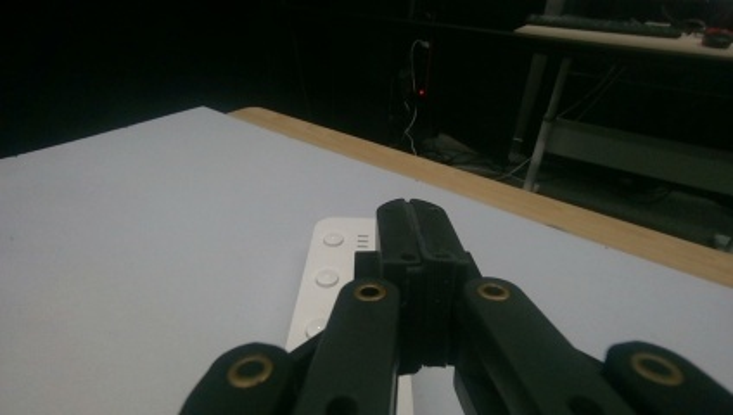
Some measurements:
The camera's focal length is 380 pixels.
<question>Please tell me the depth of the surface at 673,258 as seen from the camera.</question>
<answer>Roughly 363 millimeters</answer>
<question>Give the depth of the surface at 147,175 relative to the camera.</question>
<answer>Roughly 422 millimeters</answer>
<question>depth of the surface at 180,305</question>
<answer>Roughly 264 millimeters</answer>
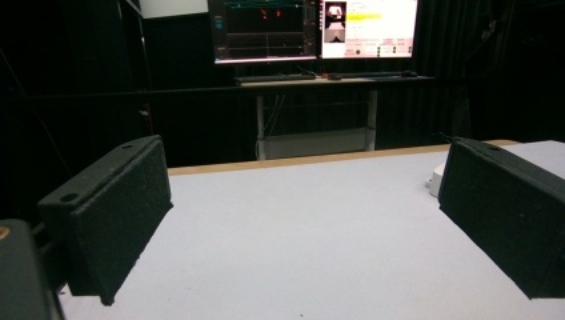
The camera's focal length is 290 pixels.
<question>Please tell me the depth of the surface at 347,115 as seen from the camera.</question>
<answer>Roughly 2297 millimeters</answer>
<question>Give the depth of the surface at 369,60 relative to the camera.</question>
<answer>Roughly 1887 millimeters</answer>
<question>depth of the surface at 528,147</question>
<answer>Roughly 571 millimeters</answer>
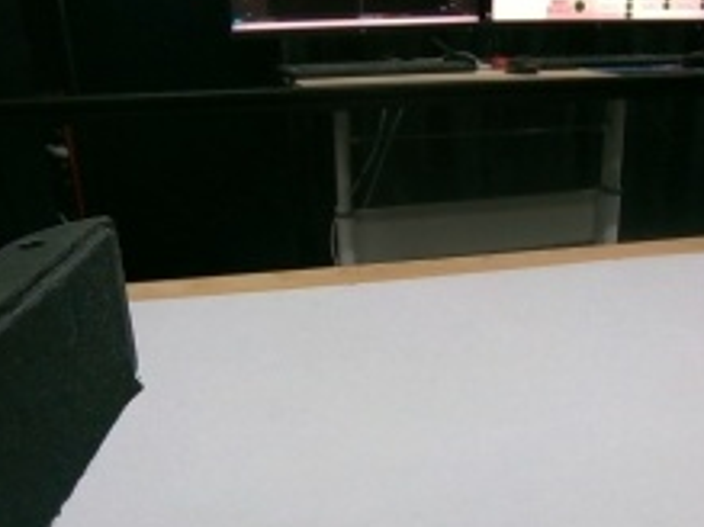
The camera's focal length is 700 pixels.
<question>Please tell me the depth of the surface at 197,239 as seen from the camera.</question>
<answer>Roughly 2155 millimeters</answer>
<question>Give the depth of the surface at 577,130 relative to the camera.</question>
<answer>Roughly 2188 millimeters</answer>
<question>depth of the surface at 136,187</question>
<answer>Roughly 2113 millimeters</answer>
